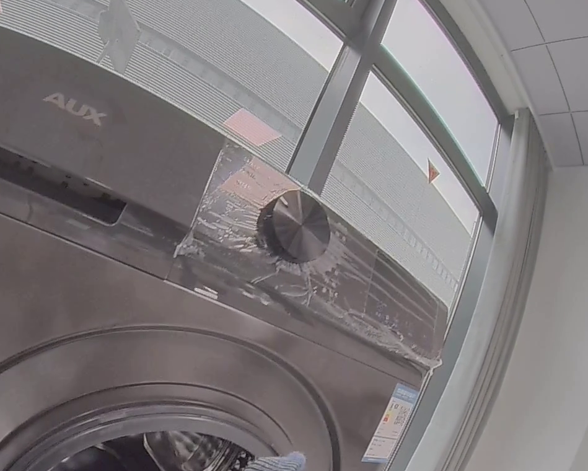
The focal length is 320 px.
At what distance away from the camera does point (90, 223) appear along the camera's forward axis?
7.39 inches

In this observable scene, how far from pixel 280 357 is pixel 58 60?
287 mm

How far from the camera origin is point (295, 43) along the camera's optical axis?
1290 millimetres

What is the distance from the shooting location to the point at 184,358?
0.226 meters

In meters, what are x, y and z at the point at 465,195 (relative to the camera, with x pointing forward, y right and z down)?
(2.042, 1.102, -0.300)

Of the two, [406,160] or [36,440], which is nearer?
[36,440]

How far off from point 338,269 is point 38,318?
0.248 metres

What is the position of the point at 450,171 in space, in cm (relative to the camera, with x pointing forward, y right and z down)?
(191.2, 93.0, -41.1)

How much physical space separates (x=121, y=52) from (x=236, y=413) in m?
1.108

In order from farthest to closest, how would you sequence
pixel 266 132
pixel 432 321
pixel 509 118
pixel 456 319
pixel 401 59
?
pixel 509 118 > pixel 456 319 > pixel 401 59 > pixel 266 132 > pixel 432 321

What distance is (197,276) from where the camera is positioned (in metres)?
0.225

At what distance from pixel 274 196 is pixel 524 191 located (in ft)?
8.057

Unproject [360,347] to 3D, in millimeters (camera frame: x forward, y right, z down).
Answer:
(320, 72, 113)

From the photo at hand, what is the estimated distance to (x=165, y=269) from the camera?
0.213 meters

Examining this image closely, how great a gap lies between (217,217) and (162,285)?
0.062 metres

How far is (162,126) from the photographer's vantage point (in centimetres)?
21.8

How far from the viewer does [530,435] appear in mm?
1710

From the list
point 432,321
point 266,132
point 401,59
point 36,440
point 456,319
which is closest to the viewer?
point 36,440

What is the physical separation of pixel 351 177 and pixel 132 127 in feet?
4.083

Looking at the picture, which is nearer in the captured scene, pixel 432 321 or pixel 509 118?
pixel 432 321

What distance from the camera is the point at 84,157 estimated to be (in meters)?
0.181

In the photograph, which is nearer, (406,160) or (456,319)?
(406,160)

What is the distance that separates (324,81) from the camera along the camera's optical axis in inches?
54.24
